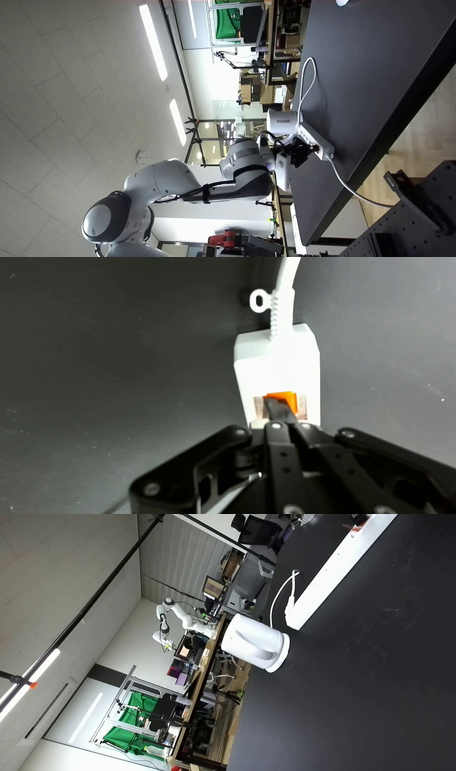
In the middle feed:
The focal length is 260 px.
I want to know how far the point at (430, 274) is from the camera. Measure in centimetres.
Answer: 15.5 centimetres
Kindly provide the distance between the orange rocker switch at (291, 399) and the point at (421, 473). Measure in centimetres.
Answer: 8.5 centimetres
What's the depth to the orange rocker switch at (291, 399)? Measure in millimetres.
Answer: 173 millimetres
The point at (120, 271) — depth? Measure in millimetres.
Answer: 165 millimetres
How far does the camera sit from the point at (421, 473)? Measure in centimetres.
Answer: 9.6 centimetres
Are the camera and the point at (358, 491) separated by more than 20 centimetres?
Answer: no
